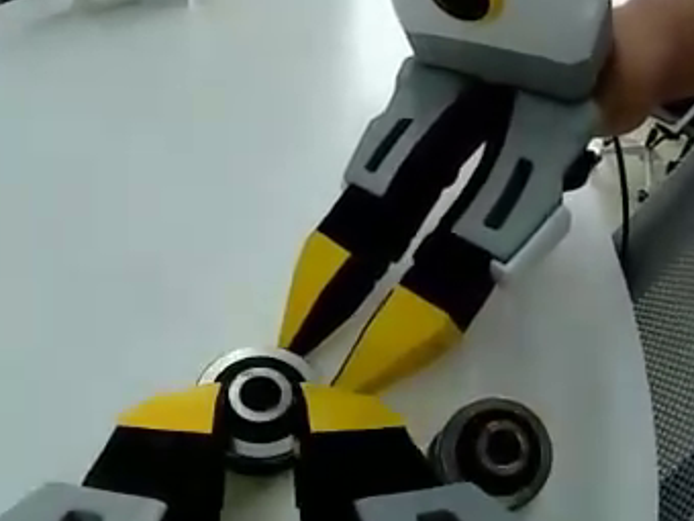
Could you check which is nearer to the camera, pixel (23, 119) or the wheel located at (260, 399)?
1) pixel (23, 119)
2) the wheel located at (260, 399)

2

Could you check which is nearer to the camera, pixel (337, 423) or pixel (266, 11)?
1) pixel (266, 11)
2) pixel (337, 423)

2

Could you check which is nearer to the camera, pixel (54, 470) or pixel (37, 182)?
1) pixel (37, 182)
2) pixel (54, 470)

2

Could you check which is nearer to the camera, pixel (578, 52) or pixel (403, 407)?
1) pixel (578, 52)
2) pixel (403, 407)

1

